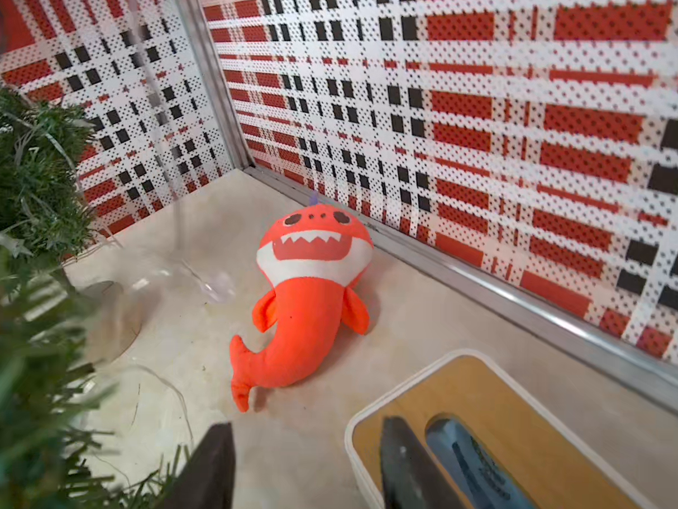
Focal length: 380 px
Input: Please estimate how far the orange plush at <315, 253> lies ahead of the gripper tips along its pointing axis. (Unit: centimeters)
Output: 27.6 centimeters along the approach axis.
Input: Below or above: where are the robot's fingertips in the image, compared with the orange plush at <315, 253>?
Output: In the image, the robot's fingertips are below the orange plush at <315, 253>.
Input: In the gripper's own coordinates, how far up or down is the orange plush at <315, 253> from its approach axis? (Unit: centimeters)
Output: The gripper should go 9.6 centimeters down.
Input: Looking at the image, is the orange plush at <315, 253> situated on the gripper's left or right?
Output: Going by the photo, right.
